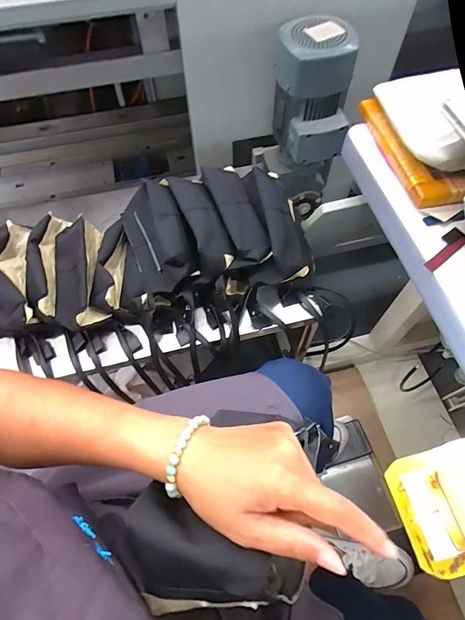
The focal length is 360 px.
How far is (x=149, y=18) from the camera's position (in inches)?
29.75

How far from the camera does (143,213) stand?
69.9 cm

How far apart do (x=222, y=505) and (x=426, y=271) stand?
0.407 meters

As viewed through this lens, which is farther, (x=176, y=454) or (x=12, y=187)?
(x=12, y=187)

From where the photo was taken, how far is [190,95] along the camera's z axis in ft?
3.233

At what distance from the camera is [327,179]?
1.183 metres

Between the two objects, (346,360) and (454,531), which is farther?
(346,360)

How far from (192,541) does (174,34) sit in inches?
40.16

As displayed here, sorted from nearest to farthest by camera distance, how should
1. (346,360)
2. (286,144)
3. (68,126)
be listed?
(286,144) < (346,360) < (68,126)

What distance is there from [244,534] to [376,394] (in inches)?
36.21

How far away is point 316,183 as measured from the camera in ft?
3.293

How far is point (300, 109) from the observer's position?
0.755 meters

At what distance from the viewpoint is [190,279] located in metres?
0.654

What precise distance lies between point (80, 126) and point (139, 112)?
0.228 metres

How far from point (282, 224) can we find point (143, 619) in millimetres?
587

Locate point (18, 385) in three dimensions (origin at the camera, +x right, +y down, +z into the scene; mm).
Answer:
(-189, 67, 316)

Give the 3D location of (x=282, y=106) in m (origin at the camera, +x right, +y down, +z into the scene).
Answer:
(0.108, -0.441, 0.777)

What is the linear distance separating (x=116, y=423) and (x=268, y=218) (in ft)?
1.568

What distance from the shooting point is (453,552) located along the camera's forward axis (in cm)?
22.6

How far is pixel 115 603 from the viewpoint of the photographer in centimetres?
19.6

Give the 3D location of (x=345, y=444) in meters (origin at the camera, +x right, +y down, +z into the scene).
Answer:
(0.282, 0.334, 0.891)

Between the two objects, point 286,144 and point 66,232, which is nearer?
point 66,232

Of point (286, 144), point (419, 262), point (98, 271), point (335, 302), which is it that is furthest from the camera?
point (335, 302)
